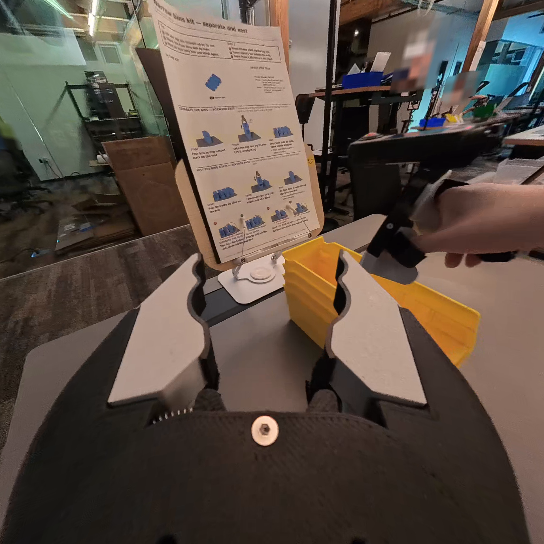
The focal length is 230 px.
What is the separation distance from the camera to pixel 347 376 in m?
0.066

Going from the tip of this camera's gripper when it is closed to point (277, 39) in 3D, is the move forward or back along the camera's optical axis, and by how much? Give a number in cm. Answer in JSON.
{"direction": "forward", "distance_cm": 33.6}

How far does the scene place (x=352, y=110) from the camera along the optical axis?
2823 mm

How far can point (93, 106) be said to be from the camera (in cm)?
497.1

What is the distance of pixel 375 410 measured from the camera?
0.060 metres

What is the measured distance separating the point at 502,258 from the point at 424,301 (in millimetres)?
131

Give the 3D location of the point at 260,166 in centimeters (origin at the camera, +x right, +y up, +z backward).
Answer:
(-2.4, 23.0, -50.0)

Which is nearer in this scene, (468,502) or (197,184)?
(468,502)

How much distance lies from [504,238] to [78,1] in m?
6.692

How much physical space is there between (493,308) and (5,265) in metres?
3.650

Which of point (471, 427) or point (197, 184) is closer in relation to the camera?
point (471, 427)

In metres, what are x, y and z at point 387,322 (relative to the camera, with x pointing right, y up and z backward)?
(0.042, -0.018, -0.082)

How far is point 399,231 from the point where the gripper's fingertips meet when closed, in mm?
169

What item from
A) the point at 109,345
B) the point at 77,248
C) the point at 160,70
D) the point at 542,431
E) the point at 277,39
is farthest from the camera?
the point at 77,248

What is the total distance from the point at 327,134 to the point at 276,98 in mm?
1719

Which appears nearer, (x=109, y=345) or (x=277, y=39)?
(x=109, y=345)

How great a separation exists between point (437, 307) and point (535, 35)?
7.993 metres

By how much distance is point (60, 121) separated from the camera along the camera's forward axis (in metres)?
4.828

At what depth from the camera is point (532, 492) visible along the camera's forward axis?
283 millimetres

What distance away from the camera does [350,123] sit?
9.445 ft

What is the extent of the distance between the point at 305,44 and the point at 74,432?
627.5 cm

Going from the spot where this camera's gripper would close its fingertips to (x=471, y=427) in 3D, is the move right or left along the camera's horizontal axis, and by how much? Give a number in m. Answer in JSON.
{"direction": "right", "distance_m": 0.048}

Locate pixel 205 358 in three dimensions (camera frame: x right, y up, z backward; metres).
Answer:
(-0.021, -0.027, -0.071)

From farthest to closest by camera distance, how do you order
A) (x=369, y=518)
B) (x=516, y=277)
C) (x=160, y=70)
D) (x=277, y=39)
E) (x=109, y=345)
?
(x=516, y=277) → (x=277, y=39) → (x=160, y=70) → (x=109, y=345) → (x=369, y=518)

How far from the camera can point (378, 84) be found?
2049 mm

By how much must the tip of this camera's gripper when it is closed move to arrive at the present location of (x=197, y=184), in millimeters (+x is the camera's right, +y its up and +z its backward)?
(-141, 154, -284)

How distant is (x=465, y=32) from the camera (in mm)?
4850
